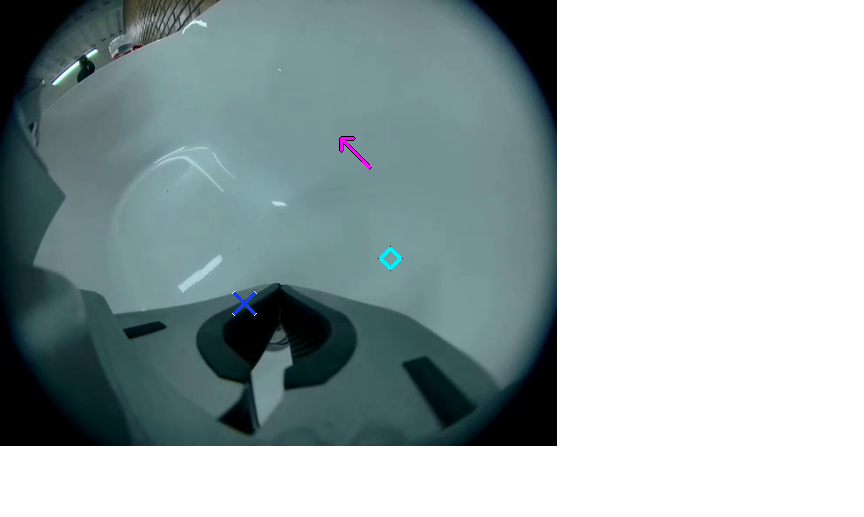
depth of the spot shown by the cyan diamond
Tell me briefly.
Looks like 138 mm.
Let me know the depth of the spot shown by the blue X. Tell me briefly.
Close to 59 mm.
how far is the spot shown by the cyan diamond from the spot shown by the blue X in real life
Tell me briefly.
That's roughly 180 mm.
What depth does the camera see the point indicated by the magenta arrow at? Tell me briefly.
Roughly 145 mm from the viewpoint.
